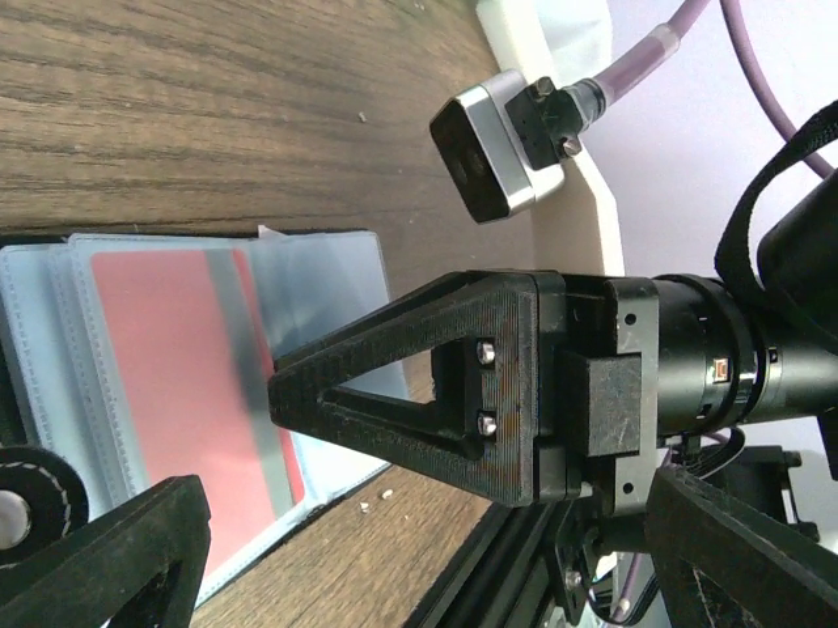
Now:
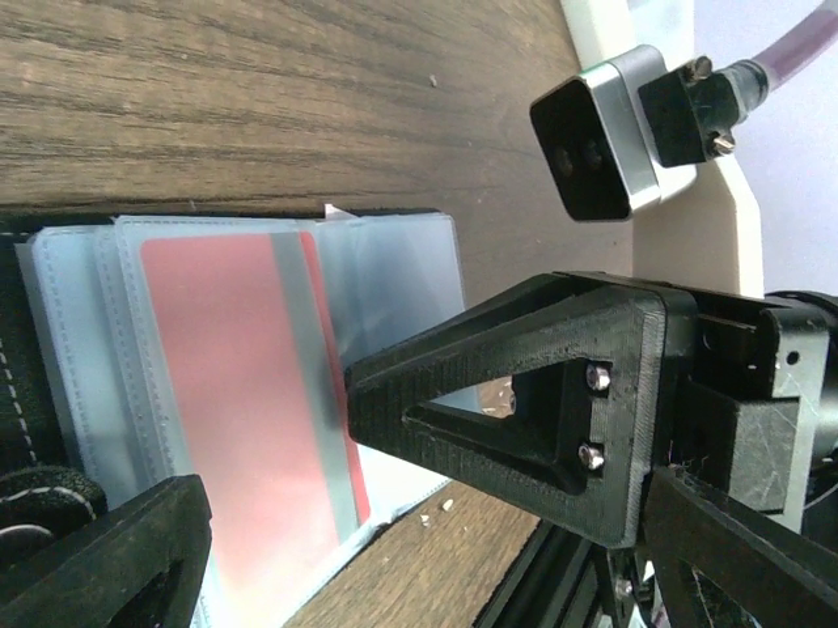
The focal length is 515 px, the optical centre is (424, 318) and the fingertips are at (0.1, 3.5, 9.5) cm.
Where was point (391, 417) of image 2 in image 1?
[307, 400]
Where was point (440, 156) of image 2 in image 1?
[370, 182]
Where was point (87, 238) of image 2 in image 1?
[41, 254]
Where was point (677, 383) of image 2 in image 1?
[554, 354]
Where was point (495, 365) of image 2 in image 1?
[395, 348]
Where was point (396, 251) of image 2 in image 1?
[323, 265]
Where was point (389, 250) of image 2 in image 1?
[317, 264]
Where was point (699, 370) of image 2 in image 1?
[574, 341]
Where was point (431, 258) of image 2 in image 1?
[358, 270]
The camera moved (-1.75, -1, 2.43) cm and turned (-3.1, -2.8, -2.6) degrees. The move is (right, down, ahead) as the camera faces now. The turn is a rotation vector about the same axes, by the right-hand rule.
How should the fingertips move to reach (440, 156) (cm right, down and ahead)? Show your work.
In image 1: (370, 182)
Lens distortion: small
Corrected for the turn = (370, 182) rotated by (3.1, 2.8, 2.6) degrees = (402, 151)
Parallax in x = 402 - 440 = -38 px
Pixels from centre = 402 - 424 = -22 px
Depth = (focal length · move right - pixels from centre · move ahead) / parallax = (515 · (-1.75) - (-22) · 2.43) / (-38) = (-901.25 - (-53.46)) / (-38) = -847.79 / (-38) = 22.3 cm
Right of the camera = (x - centre x) · depth / focal length = (440 - 424) · 22.3 / 515 = 0.7 cm
Down from the camera = (y - centre y) · depth / focal length = (156 - 318) · 22.3 / 515 = -7.0 cm
Offset = (right, down, depth) - fingertips = (0.7, -7.0, 22.3) - (0.1, 3.5, 9.5) = (0.6, -10.5, 12.8) cm
Would the fingertips close on that exact spot? no
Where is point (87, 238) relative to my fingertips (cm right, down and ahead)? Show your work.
In image 1: (41, 254)
Lens distortion: small
Corrected for the turn = (41, 254) rotated by (3.1, 2.8, 2.6) degrees = (79, 212)
Parallax in y = 212 - 238 = -26 px
Pixels from centre = 212 - 318 = -106 px
Depth = (focal length · move down - pixels from centre · move ahead) / parallax = (515 · (-1) - (-106) · 2.43) / (-26) = (-515 - (-257.58)) / (-26) = -257.42 / (-26) = 9.9 cm
Right of the camera ≈ -6.6 cm
Down from the camera ≈ -1.6 cm
Offset = (right, down, depth) - fingertips = (-6.6, -1.6, 9.9) - (0.1, 3.5, 9.5) = (-6.7, -5.1, 0.4) cm
Would the fingertips close on that exact spot? no
